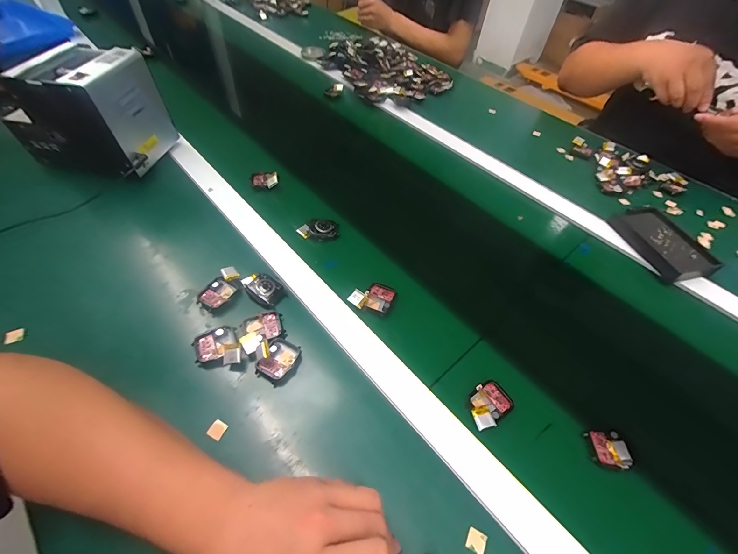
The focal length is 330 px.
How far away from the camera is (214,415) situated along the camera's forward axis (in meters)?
0.336

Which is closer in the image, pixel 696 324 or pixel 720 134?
pixel 696 324

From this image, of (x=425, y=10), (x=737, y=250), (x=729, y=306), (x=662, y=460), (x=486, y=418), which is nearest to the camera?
(x=486, y=418)

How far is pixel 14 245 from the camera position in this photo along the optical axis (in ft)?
1.596

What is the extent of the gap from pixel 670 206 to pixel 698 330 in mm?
250

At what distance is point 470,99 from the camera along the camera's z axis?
2.696 feet

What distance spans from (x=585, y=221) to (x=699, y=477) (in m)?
0.598

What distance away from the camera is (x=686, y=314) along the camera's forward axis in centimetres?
49.9

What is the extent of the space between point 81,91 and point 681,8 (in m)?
1.082

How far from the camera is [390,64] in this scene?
0.832 m

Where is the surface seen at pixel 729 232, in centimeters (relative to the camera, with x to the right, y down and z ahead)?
(63.3, -7.8, 58.8)

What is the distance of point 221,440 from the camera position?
32.5 centimetres

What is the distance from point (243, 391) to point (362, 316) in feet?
0.515

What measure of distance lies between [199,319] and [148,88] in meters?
0.378

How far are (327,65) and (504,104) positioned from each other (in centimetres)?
45.6

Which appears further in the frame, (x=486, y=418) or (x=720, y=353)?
(x=720, y=353)

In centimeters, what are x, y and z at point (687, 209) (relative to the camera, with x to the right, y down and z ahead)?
(58.8, -12.5, 61.9)

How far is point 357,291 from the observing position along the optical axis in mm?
425

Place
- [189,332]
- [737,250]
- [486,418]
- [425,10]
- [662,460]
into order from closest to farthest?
[486,418] < [189,332] < [737,250] < [662,460] < [425,10]

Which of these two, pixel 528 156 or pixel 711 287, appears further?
pixel 528 156

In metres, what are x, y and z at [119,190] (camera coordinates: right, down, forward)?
(-0.380, -0.131, 0.510)

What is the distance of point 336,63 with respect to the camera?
2.763 ft

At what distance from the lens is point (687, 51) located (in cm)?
59.8
